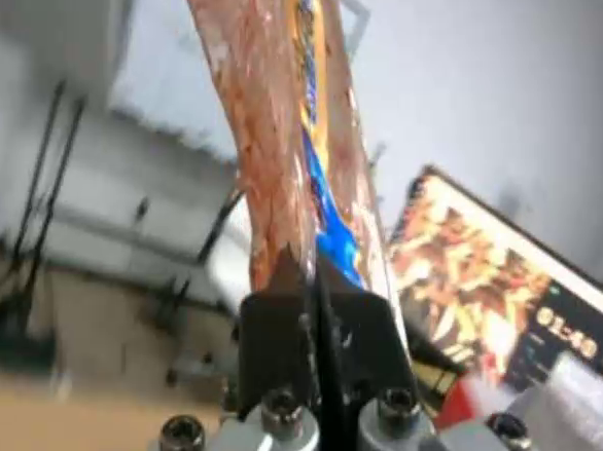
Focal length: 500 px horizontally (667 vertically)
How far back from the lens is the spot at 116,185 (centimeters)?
The spot at 116,185 sits about 290.4 centimeters away.

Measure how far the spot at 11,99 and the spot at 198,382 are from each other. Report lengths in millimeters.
Straight line: 1461 millimeters.

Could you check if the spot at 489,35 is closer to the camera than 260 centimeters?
nope

